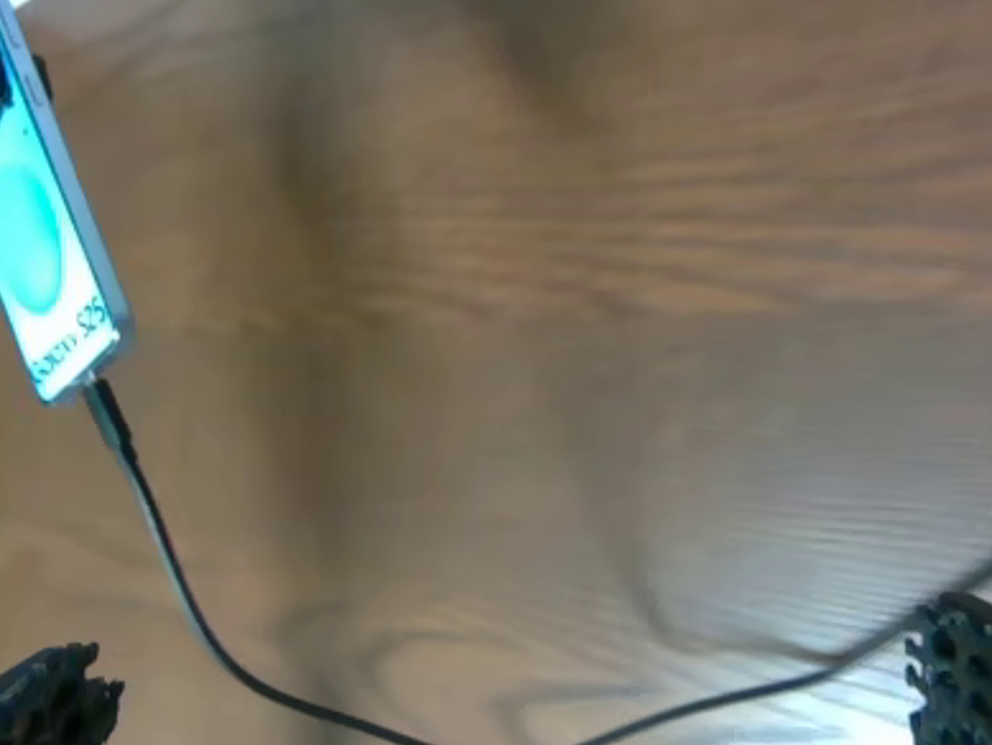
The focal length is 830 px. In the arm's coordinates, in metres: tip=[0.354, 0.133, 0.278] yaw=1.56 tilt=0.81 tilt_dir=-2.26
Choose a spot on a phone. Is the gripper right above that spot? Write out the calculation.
Phone: pixel (44, 253)
Spot straight below the gripper: (956, 511)
Offset right in the picture ≈ -0.210 m
Offset up in the picture ≈ 0.085 m
Picture right, in the arm's axes = (cos(yaw), sin(yaw)) = (cos(1.56), sin(1.56)) = (0.011, 1.000)
Picture up, in the arm's axes = (-sin(yaw), cos(yaw)) = (-1.000, 0.011)
Move = offset right × picture right + offset up × picture up = -0.210 × (0.011, 1.000) + 0.085 × (-1.000, 0.011) = (-0.087, -0.209) m
Goal = tip + move = (0.354, 0.133) + (-0.087, -0.209) = (0.267, -0.076) m
Length of the move = √((-0.087)² + (-0.209)²) = 0.226 m
Lined up (within 0.02 m)? 0.226 ≥ 0.02, so no
